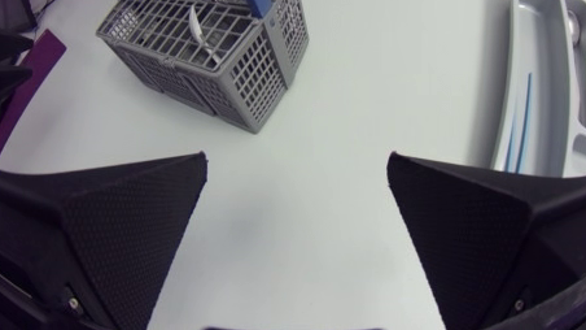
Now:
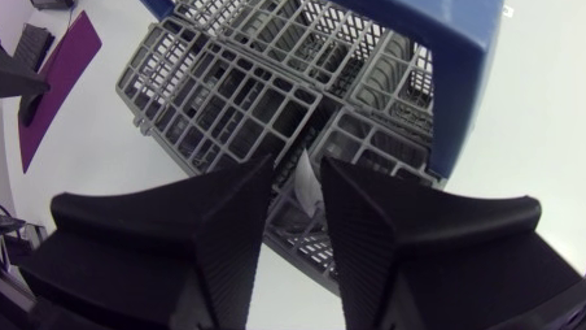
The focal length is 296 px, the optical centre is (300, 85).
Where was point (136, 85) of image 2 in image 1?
[109, 30]
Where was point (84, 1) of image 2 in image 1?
[47, 22]
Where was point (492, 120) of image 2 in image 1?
[338, 41]
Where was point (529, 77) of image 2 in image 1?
[368, 14]
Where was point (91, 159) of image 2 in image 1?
[60, 125]
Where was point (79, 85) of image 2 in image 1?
[48, 79]
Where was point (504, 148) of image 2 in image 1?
[349, 55]
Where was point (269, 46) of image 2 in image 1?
out of view
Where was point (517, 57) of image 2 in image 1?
[360, 5]
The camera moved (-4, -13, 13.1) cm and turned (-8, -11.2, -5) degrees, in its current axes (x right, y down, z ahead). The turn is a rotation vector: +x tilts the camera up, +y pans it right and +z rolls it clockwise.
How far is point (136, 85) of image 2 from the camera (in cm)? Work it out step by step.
Same point in image 1: (109, 30)
Lens distortion: too large to triangulate
Depth by eye ≈ 19.9 cm
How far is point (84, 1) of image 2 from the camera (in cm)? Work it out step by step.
Same point in image 1: (47, 22)
Lens distortion: too large to triangulate
Depth by eye ≈ 61.0 cm
